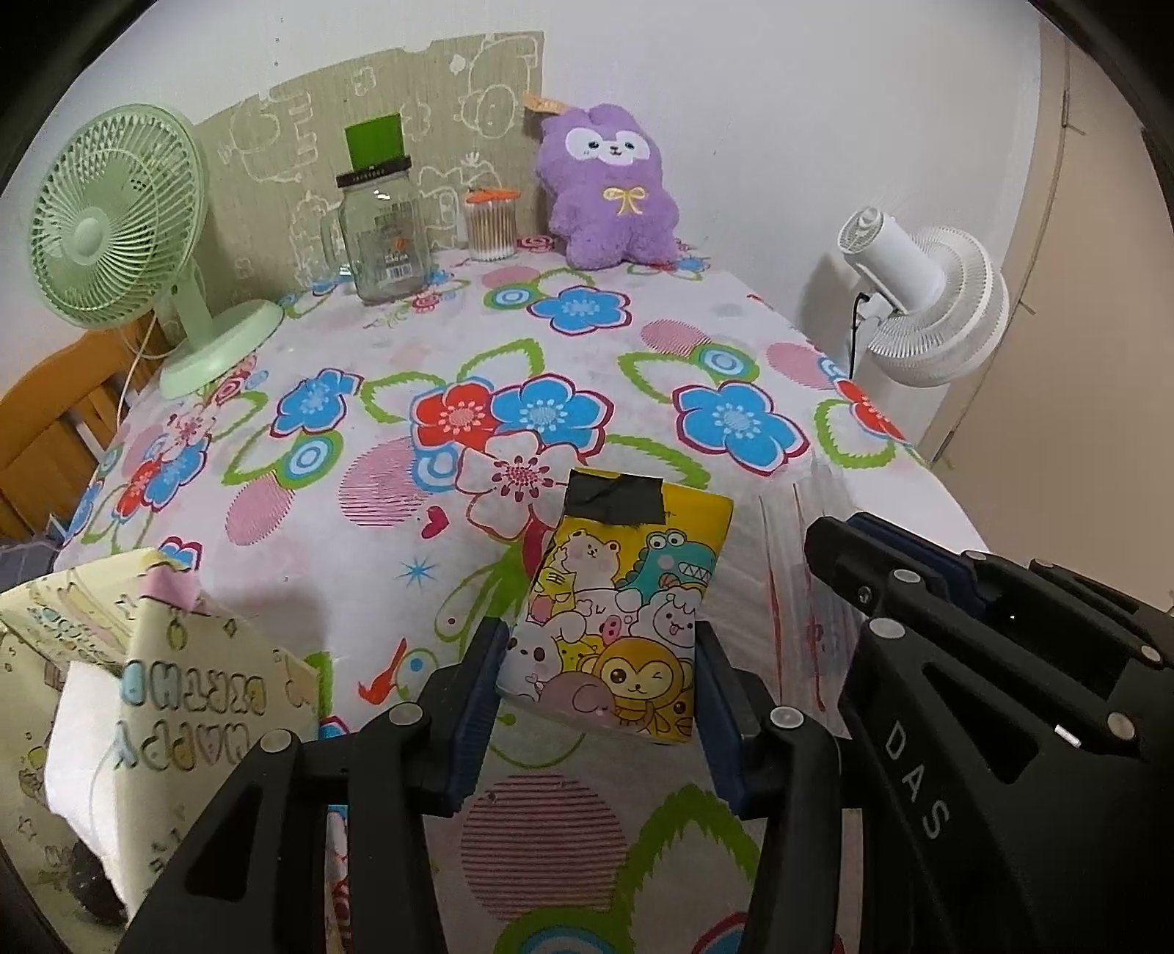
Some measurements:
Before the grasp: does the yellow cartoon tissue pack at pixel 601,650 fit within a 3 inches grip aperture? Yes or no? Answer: yes
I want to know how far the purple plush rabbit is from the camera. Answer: 14.4 inches
